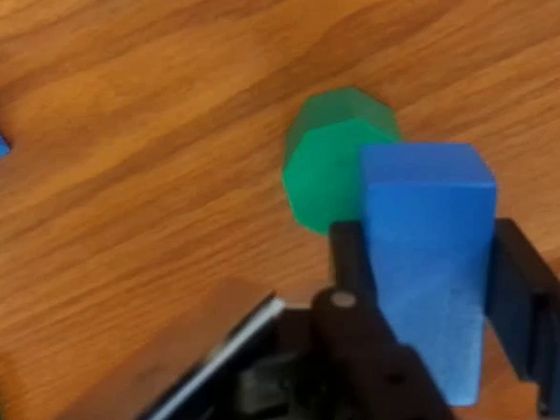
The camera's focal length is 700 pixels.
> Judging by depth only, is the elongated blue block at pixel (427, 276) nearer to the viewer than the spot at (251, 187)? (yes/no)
yes
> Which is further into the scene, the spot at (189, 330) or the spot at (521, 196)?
the spot at (521, 196)
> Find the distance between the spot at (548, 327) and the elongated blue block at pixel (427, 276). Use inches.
1.4 in
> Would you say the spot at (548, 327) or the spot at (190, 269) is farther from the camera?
the spot at (190, 269)
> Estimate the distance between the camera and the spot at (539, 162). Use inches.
9.4 in
